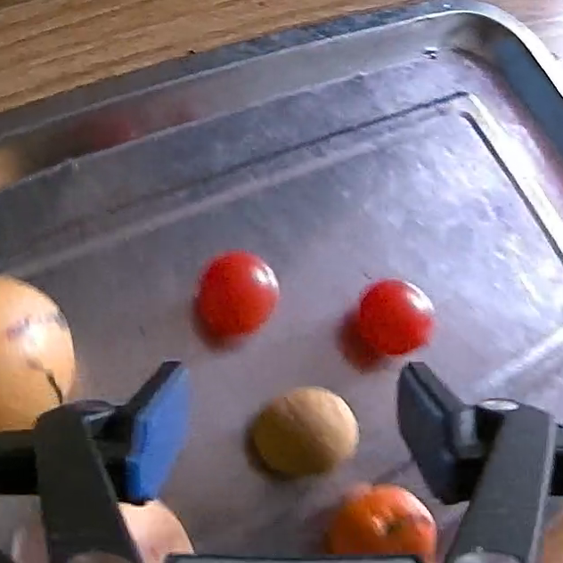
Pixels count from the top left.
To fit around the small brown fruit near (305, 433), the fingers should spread 3.0 centimeters.
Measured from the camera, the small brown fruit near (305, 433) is 18.0 centimeters away.
